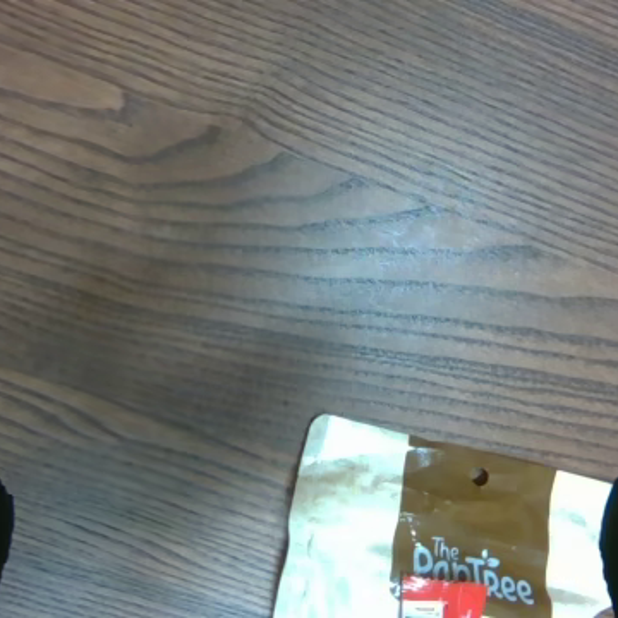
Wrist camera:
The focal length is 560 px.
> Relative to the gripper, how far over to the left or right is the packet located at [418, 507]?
Right: 5.3 centimeters
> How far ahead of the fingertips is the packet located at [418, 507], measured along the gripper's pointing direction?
11.2 centimeters
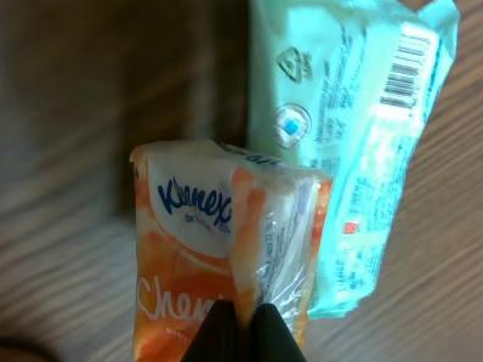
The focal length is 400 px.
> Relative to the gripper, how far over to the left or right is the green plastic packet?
Right: 3.1 centimeters
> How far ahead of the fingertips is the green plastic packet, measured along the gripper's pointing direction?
5.1 centimeters
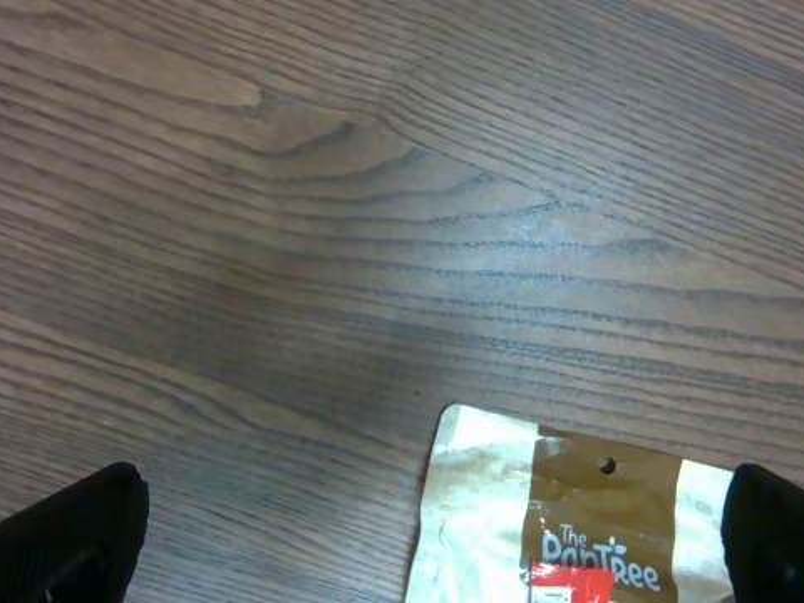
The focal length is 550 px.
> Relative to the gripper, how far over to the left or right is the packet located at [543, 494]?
Right: 5.3 centimeters
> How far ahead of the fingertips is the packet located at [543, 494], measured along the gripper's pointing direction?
11.2 centimeters
